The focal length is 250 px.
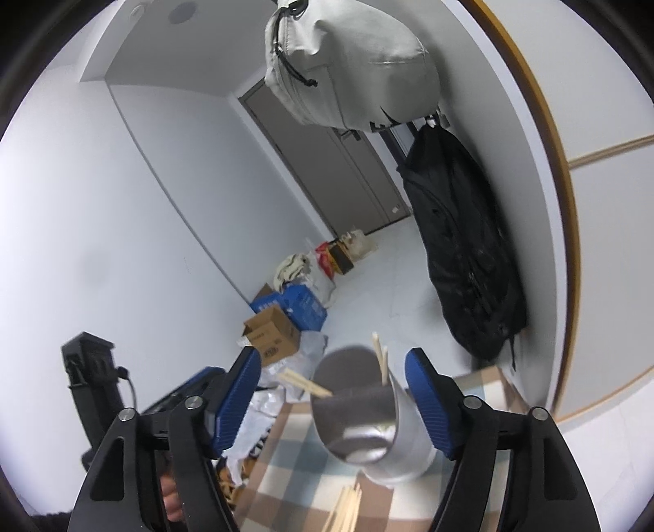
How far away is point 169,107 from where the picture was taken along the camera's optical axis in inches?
49.94

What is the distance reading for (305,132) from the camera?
2.139 meters

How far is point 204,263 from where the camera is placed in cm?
130.3

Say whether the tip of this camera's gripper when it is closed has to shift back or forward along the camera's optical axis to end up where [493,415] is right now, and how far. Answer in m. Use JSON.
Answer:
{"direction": "back", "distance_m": 0.062}

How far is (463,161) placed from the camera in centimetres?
30.7

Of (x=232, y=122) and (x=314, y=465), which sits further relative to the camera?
(x=232, y=122)

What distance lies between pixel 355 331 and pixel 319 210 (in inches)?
64.72

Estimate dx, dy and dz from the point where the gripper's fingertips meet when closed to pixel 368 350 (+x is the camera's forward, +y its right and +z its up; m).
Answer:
(0.131, 0.035, -0.033)

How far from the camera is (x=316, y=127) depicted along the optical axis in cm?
209.0

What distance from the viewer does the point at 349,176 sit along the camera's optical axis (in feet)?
7.615

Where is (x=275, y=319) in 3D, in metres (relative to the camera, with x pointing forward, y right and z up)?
(1.231, -0.296, -0.176)

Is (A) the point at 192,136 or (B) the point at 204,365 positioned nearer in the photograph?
(B) the point at 204,365

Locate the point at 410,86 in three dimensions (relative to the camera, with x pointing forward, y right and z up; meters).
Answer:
(0.227, 0.092, 0.242)

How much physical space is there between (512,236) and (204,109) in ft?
8.023

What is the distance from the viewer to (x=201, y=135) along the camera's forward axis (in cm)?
154.1

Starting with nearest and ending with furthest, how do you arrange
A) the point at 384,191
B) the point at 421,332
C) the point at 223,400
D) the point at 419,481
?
1. the point at 223,400
2. the point at 419,481
3. the point at 421,332
4. the point at 384,191

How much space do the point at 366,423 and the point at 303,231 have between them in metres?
2.225

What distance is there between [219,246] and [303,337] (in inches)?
30.35

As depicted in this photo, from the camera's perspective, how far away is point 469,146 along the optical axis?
0.324 m

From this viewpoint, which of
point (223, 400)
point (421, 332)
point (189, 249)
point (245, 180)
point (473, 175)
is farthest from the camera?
point (245, 180)

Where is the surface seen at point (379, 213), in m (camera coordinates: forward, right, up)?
(2.477, 0.456, 0.722)

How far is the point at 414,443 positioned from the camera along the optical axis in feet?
0.752

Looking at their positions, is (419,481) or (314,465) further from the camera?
(314,465)

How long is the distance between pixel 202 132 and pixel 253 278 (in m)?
1.302

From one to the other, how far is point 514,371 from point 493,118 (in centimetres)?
73.1

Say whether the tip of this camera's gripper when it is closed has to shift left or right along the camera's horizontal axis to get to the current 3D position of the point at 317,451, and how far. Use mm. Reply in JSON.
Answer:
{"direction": "left", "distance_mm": 31}

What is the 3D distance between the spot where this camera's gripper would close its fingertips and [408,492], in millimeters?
270
